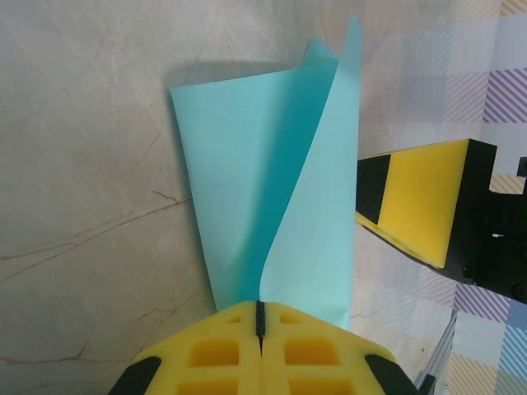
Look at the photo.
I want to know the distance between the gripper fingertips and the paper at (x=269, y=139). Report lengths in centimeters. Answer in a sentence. From the fingertips, the distance to the paper at (x=269, y=139) comes to 5.3 cm.
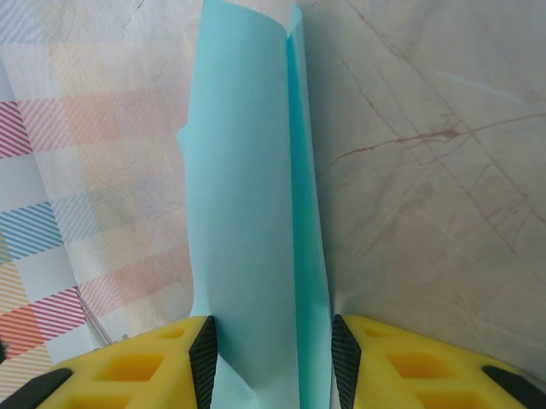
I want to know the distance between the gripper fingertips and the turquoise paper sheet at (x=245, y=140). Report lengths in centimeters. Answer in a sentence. From the fingertips, the distance to the turquoise paper sheet at (x=245, y=140) comes to 5.3 cm.
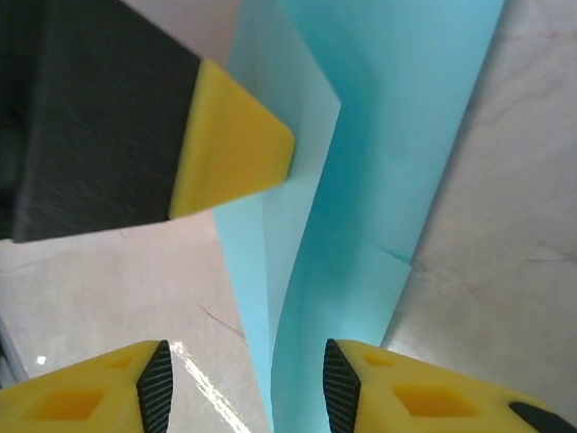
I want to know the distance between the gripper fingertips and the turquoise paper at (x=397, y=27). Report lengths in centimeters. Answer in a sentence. From the fingertips, the distance to the turquoise paper at (x=397, y=27) comes to 9.8 cm.
